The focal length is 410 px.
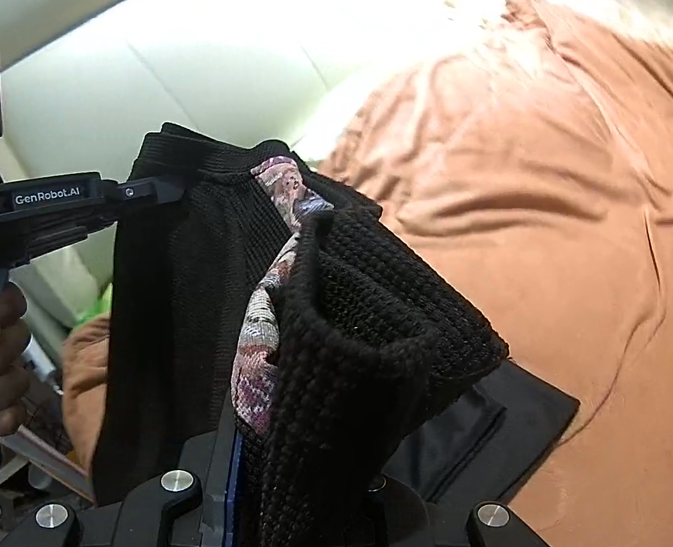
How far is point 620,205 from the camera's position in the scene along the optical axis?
324 millimetres

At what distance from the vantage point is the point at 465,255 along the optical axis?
314 mm

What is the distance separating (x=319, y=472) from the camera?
0.064 m

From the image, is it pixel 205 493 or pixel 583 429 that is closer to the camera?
pixel 205 493

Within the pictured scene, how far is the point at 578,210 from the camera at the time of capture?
33.0cm

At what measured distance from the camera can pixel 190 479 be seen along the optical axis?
7.2 cm

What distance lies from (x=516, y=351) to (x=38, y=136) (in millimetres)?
796

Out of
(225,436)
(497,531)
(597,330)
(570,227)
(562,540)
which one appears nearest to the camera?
(497,531)

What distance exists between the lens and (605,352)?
207 mm

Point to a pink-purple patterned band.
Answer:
[256, 336]

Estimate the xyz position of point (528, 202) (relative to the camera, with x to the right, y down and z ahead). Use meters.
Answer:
(0.179, -0.066, 0.353)

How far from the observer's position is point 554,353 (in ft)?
0.716

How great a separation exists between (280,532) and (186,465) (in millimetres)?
26

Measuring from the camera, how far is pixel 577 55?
1.583 ft

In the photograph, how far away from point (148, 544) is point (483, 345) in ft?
0.226

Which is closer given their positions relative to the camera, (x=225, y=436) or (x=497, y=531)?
(x=497, y=531)

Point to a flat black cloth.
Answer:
(498, 422)

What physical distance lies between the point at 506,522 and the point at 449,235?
299 millimetres

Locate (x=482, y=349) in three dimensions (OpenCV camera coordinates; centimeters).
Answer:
(2.8, 1.4, 7.4)
